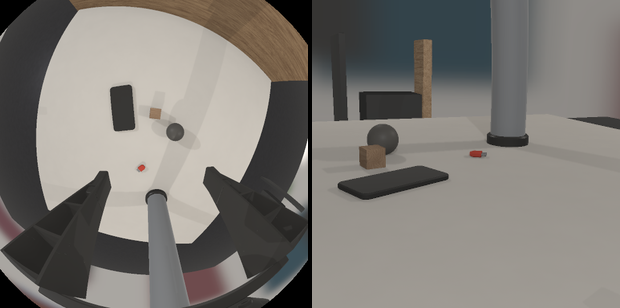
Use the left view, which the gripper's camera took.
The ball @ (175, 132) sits 33 cm from the camera.
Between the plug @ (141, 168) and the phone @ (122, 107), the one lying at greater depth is the plug.
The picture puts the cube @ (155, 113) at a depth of 33 cm.
